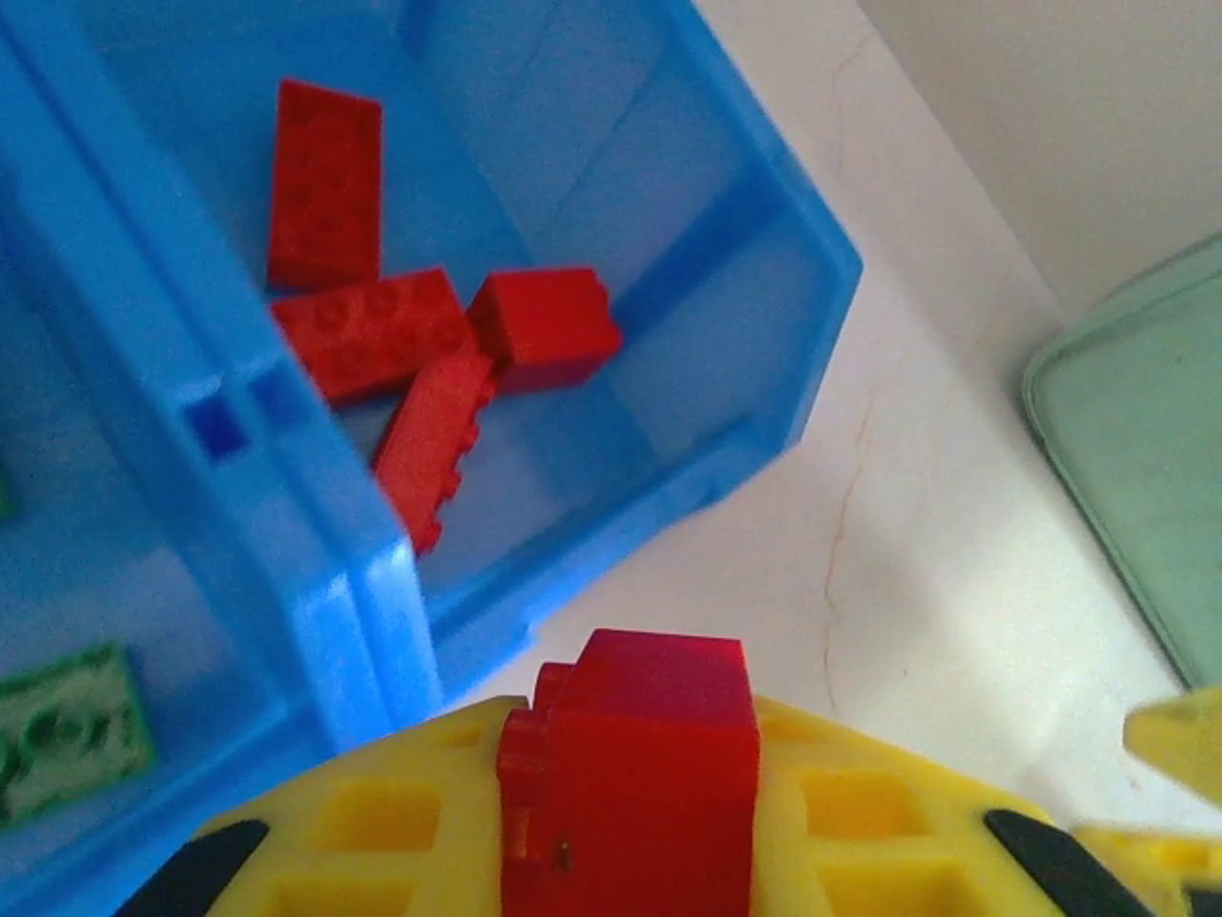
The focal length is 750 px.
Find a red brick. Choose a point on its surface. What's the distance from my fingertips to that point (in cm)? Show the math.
Where the fingertips would meet: pixel (624, 737), depth ≈ 9.4 cm
Red brick: pixel (640, 744), depth ≈ 6.6 cm
Forward = object depth − fingertip depth = 6.6 − 9.4 = -2.8 cm
Right of the fingertips ≈ 0.1 cm
Down from the fingertips ≈ -0.9 cm
Distance = √(forward² + right² + down²) = √((-2.8)² + 0.1² + (-0.9)²) = 2.9 cm
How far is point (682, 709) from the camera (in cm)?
7.0
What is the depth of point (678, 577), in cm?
27.6
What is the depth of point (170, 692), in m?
0.193
